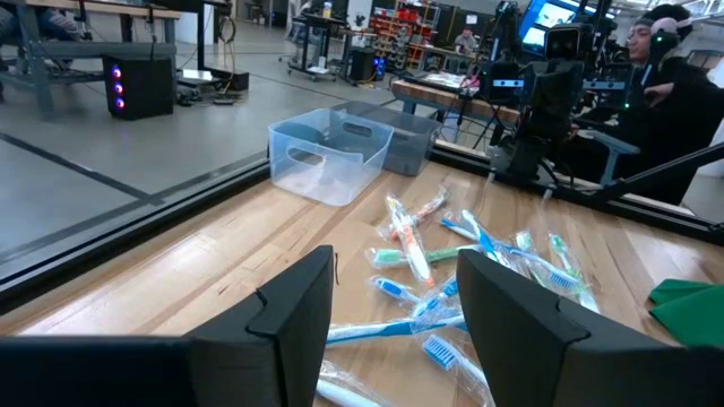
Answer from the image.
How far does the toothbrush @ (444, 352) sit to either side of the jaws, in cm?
right by 5.4 cm
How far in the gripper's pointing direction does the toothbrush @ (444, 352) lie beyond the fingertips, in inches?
5.5 in
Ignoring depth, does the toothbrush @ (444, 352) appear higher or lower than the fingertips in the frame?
lower
